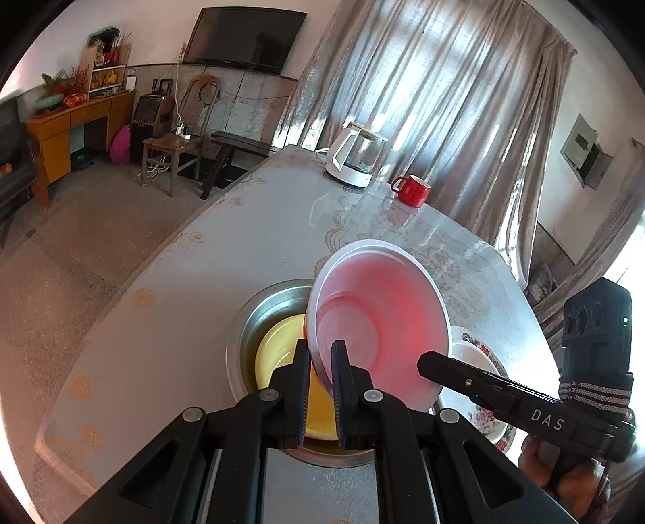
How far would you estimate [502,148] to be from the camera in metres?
1.28

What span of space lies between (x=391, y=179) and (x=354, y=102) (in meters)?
0.68

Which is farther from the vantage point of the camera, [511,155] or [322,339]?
[511,155]

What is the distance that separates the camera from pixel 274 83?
1463mm

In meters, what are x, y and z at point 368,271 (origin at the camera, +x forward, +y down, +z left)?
(0.172, -0.007, -0.033)

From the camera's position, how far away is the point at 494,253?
842mm

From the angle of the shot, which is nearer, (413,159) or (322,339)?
(322,339)

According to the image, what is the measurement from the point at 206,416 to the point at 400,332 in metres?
0.15

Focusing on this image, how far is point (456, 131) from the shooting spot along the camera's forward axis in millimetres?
1399

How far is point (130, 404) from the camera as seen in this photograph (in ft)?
0.47

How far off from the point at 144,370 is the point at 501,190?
84.10 inches

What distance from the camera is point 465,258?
635 millimetres

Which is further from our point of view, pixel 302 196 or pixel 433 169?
pixel 433 169

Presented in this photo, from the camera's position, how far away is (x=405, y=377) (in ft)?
0.54

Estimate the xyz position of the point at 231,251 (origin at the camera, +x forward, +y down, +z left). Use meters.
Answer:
(0.313, -0.039, 0.118)

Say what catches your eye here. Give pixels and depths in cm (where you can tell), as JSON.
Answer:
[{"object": "larger patterned plate", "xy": [496, 359], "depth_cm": 29.9}, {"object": "glass kettle", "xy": [359, 157]}, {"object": "yellow bowl", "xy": [278, 355], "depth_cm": 20.0}, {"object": "red mug", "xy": [411, 190], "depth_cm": 70.9}, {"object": "table", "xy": [202, 282], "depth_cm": 26.1}, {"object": "steel basin", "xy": [242, 335], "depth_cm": 18.1}]

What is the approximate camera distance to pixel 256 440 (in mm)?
57

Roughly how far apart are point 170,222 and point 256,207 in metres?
1.40
